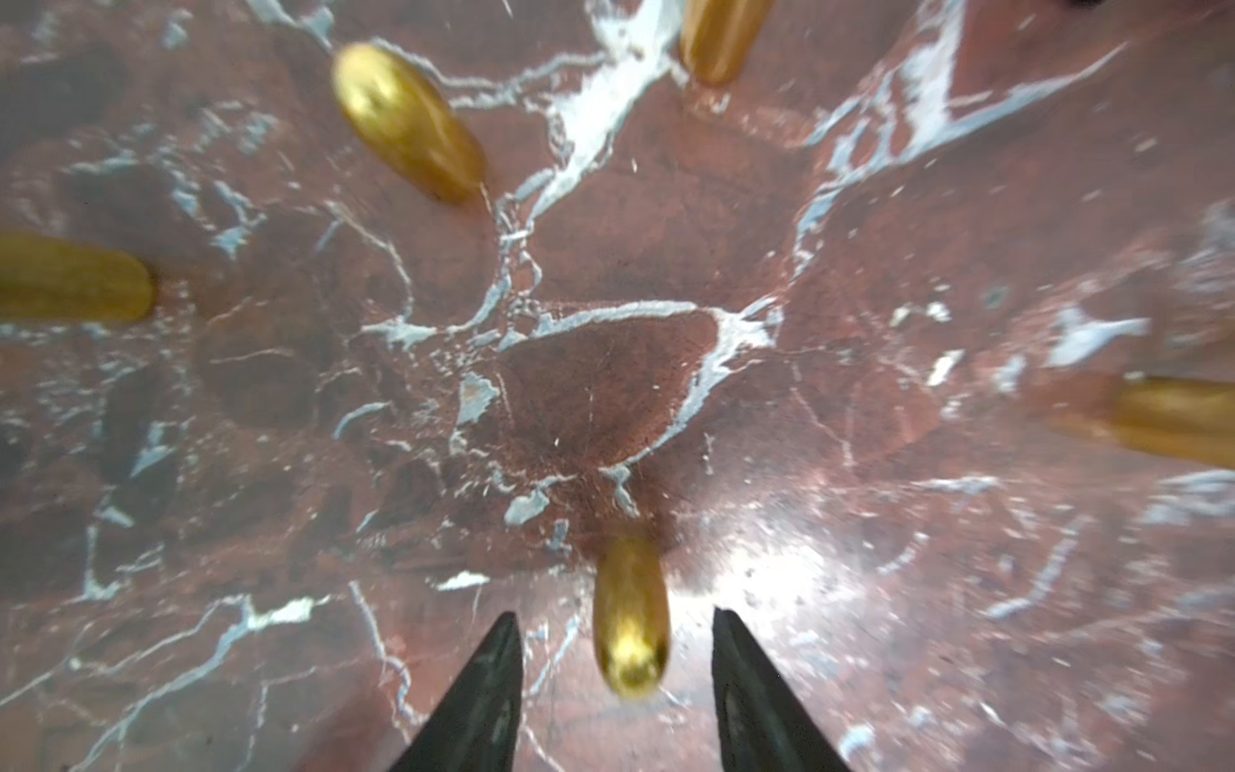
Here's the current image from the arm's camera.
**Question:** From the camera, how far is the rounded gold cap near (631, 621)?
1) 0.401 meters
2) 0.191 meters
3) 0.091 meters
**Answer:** 3

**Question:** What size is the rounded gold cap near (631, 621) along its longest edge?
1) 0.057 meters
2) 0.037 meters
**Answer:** 2

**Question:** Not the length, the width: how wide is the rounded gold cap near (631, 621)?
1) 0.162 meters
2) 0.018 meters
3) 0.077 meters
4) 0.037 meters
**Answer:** 2

